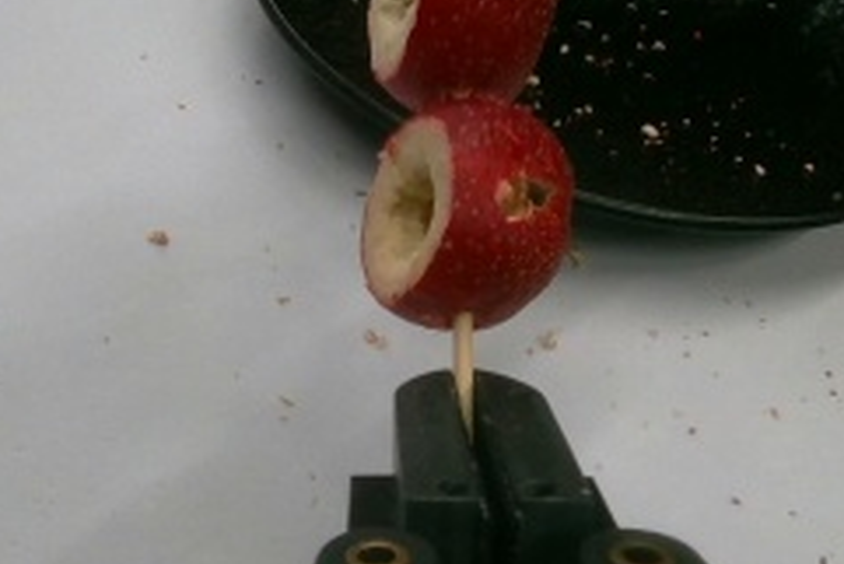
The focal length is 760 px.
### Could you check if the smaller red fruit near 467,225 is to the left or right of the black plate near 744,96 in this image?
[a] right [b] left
[b] left

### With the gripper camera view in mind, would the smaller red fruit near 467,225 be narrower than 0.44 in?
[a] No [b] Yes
[a] No

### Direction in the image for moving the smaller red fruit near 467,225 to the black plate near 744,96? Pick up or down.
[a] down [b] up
[b] up

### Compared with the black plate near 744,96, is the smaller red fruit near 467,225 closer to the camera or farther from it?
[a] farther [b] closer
[b] closer

